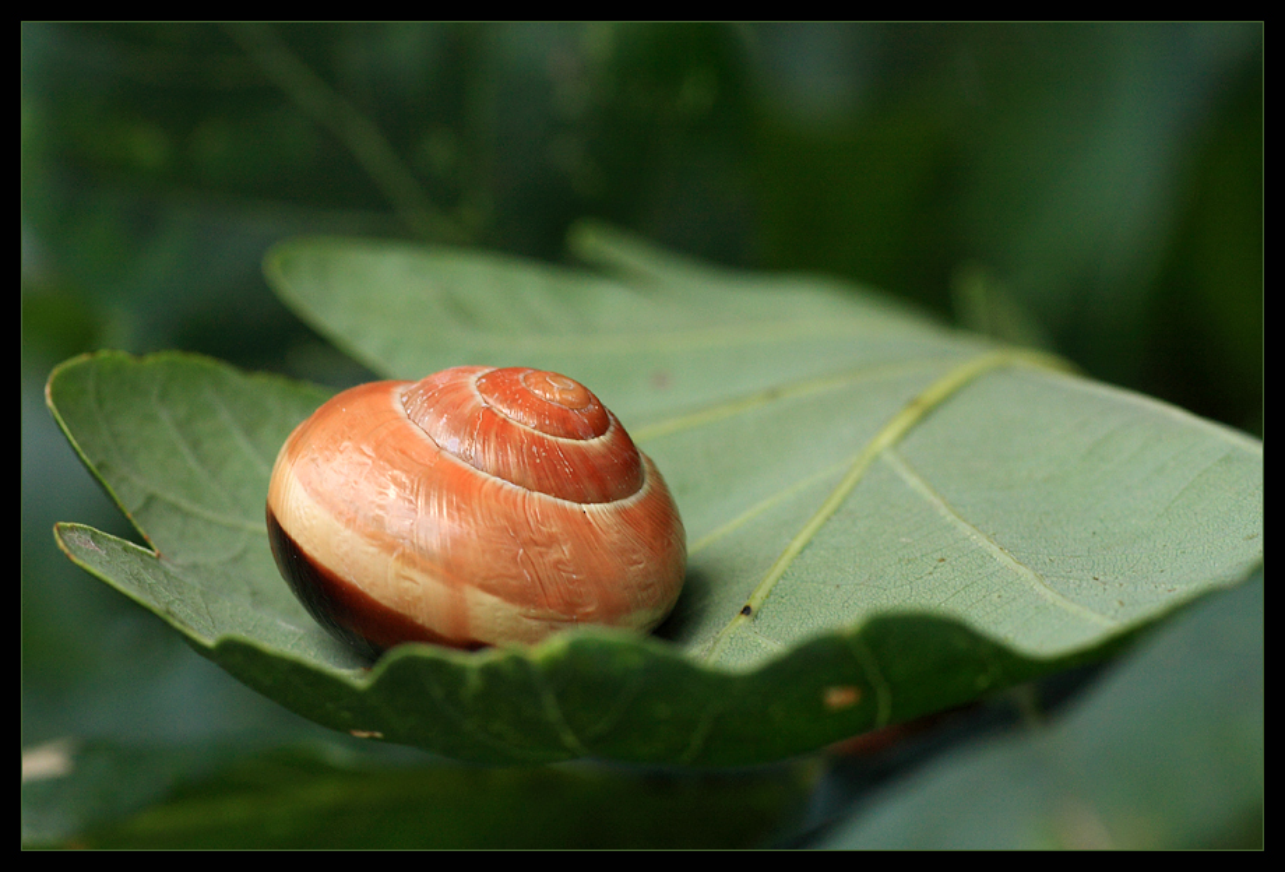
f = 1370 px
Between the surface at 795,735 and the surface at 363,561, the distance is 2 centimeters.
Between the surface at 499,419 and the surface at 401,568, the distance is 1 centimeter.
From where the picture was taken, the snail shell at 472,513 is about 7 centimeters away.
Looking through the camera, the surface at 363,561 is about 7 centimeters away.
